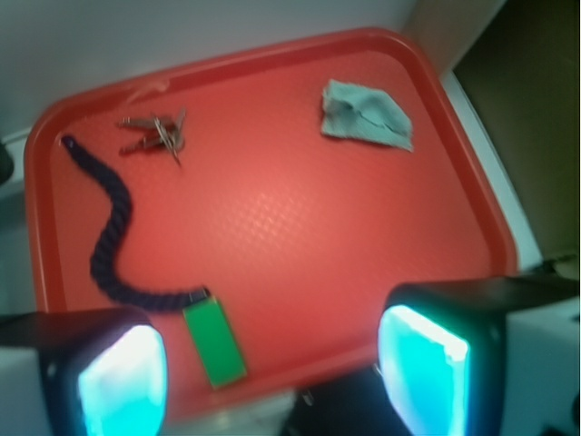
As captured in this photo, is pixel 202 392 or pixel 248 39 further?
pixel 248 39

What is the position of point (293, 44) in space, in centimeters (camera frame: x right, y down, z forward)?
(1.8, -17.7, 29.1)

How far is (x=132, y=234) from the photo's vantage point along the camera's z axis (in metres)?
0.257

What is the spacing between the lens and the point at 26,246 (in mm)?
258

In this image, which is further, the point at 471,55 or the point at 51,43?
the point at 471,55

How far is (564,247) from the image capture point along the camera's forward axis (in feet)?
0.830

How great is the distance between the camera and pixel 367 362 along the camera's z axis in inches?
8.95

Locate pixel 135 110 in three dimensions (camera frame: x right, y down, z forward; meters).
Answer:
(-0.136, -0.109, 0.285)

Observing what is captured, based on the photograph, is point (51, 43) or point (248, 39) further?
point (248, 39)

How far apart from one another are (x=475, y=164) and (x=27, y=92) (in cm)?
42.0

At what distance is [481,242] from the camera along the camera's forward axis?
0.266 metres

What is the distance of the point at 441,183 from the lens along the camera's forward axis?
27.7 centimetres

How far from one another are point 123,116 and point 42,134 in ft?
0.256

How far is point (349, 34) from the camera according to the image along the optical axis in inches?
11.72

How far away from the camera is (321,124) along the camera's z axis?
0.937 feet

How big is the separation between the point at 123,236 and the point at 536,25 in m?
0.397

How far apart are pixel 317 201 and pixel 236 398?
0.172 m

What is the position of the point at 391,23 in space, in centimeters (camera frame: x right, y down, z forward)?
(12.2, -21.0, 30.0)

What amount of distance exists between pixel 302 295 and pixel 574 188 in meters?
0.255

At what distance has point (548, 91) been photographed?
0.230m

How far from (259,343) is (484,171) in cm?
25.5
